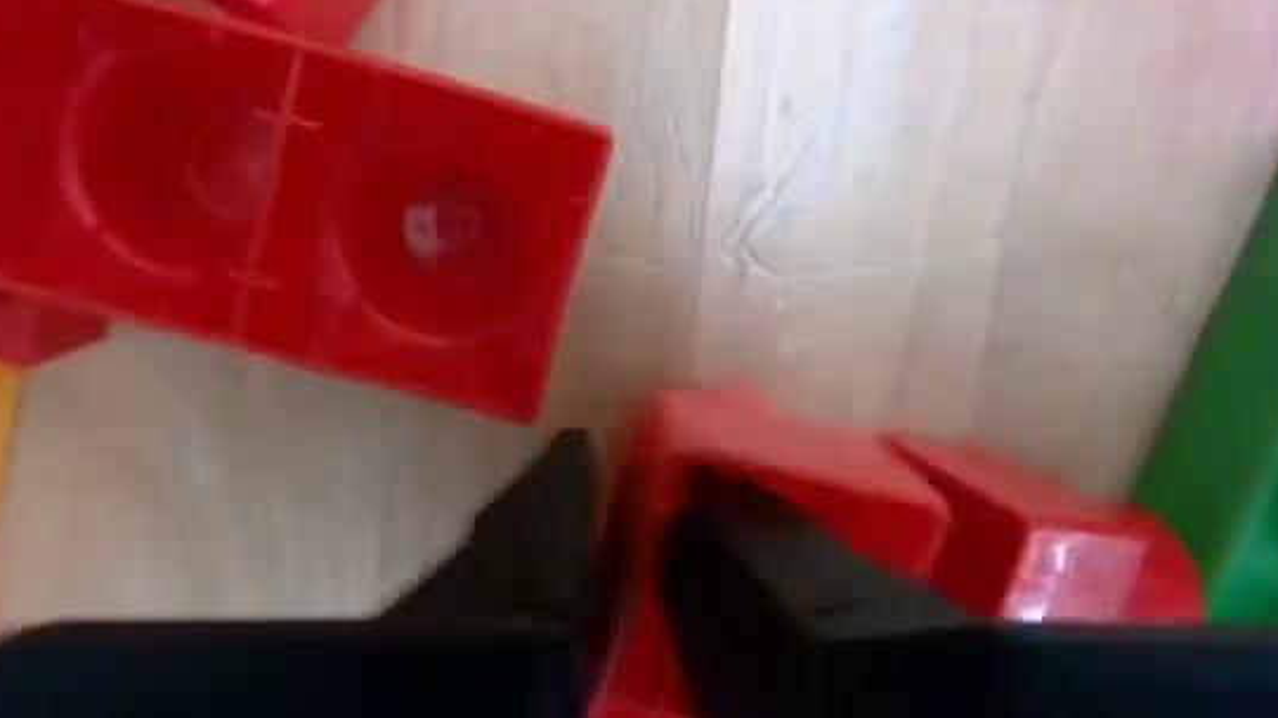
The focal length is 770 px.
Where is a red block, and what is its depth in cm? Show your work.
Pixel: (237, 185)
Edges: (211, 336), (293, 40)
Size in the image = √((293 - 211)² + (336 - 40)²) = 307 px
Actual size ≈ 3.1 cm
Distance = focal length × actual size / size in the image = 770 × 3.1 / 307 = 7.8 cm
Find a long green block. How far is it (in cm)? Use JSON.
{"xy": [1224, 468], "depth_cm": 11.6}
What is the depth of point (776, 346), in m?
0.123
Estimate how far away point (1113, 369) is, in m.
0.126
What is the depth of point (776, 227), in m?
0.119
